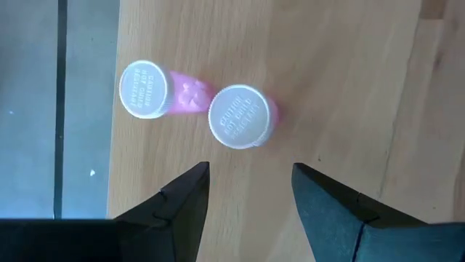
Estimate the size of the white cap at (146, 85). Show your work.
True span ~ 2.6 cm
Edge pixels: (146, 60), (146, 118)
Apparent span = 118 - 60 = 58 px
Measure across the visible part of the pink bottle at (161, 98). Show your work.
True span ~ 2.3 cm
Edge pixels: (155, 117), (172, 71)
Apparent span = sqrt((172 - 155)**2 + (117 - 71)**2) = 49 px
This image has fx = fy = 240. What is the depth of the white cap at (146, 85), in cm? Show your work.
Distance from the camera = focal length * true span / apparent span = 240 * 2.6 / 58 = 10.8 cm
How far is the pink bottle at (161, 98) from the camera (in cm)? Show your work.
Distance from the camera = focal length * true span / apparent span = 240 * 2.3 / 49 = 11.3 cm
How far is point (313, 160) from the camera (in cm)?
14.9
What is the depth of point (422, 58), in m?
0.249
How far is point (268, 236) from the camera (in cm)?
16.3
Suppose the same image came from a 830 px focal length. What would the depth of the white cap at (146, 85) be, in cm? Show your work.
Distance from the camera = focal length * true span / apparent span = 830 * 2.6 / 58 = 37.2 cm
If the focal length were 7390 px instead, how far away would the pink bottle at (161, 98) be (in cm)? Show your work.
Distance from the camera = focal length * true span / apparent span = 7390 * 2.3 / 49 = 346.9 cm
